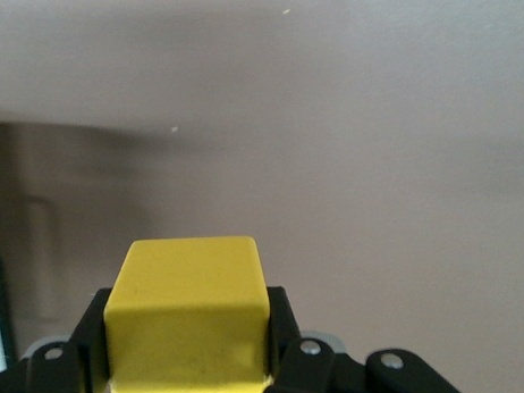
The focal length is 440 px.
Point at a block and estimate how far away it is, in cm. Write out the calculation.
Pixel: (186, 312)
Opposite edges: (107, 327), (267, 327)
Apparent size = 267 − 107 = 160 px
True size ≈ 4.9 cm
Depth = focal length × true size ÷ apparent size = 440 × 4.9 ÷ 160 = 13.5 cm
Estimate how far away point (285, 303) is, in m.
0.142
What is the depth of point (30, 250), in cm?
52.4
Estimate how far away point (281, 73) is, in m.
0.408
